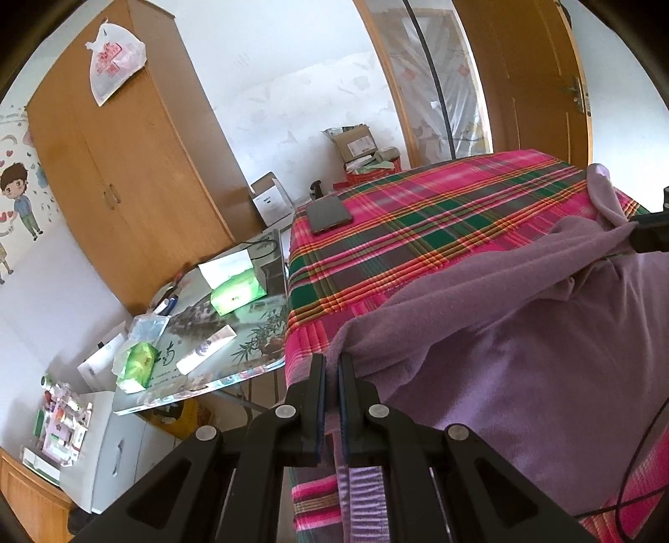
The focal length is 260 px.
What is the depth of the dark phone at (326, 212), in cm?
51.3
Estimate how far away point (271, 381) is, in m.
1.024
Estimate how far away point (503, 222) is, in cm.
30.9
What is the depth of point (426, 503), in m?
0.041
